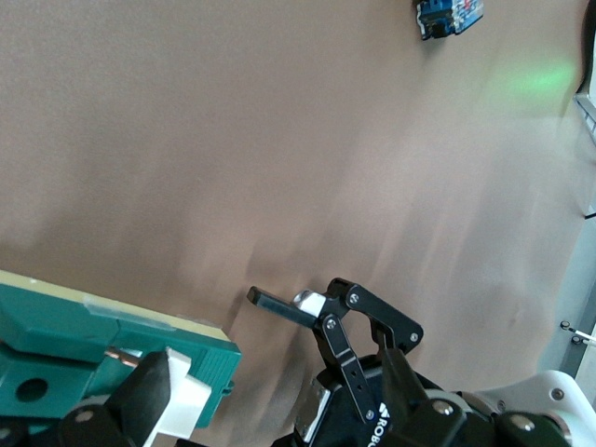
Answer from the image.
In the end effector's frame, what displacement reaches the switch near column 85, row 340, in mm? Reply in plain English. The hand-frame displacement from the fingertips to the switch near column 85, row 340 is 68 millimeters left, 22 millimeters up and 31 millimeters back.
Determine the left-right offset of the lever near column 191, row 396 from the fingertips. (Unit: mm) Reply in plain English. The lateral move that lines the hand up with the lever near column 191, row 396 is 38 millimeters left.
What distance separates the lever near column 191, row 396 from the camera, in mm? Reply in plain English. Measured from the camera, the lever near column 191, row 396 is 161 millimeters away.
